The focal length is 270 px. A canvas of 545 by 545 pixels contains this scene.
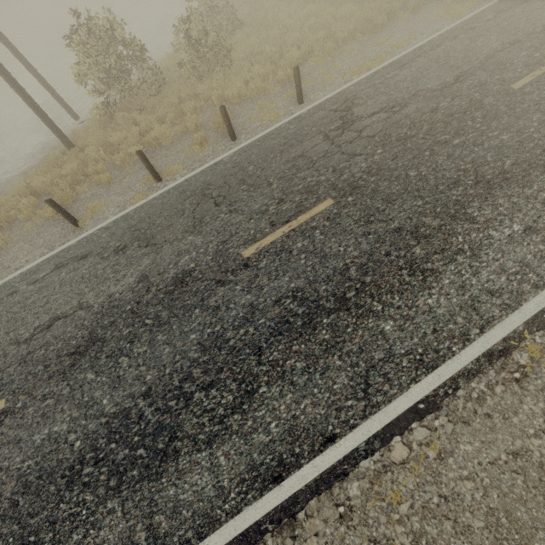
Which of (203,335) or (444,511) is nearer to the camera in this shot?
(444,511)

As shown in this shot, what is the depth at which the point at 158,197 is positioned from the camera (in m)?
7.45

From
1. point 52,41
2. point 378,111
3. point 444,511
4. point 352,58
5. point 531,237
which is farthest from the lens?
point 52,41

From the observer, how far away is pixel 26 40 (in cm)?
2761

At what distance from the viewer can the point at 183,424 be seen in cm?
418

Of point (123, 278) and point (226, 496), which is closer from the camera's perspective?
point (226, 496)

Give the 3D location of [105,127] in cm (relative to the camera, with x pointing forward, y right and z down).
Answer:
(1143, -702, -609)

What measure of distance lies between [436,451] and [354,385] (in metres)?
1.19

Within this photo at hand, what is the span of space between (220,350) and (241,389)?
0.75 metres

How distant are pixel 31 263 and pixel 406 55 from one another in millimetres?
12330

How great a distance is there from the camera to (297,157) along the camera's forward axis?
6.87 m

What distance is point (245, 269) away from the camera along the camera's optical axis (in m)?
5.38

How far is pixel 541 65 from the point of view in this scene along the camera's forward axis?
6.53 m

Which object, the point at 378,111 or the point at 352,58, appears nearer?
the point at 378,111

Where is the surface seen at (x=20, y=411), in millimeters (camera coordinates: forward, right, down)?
(4867, -4510, 2487)

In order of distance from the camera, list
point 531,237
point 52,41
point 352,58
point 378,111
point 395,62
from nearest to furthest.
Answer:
point 531,237
point 378,111
point 395,62
point 352,58
point 52,41

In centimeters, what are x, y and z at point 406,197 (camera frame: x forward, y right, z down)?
(541, 266, -148)

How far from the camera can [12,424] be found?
4773mm

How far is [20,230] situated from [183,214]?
19.4 ft

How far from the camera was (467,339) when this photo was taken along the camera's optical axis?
3973 millimetres

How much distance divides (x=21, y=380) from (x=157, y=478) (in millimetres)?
3516

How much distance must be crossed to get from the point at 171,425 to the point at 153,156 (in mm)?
8161

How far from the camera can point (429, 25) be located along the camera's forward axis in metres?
9.34
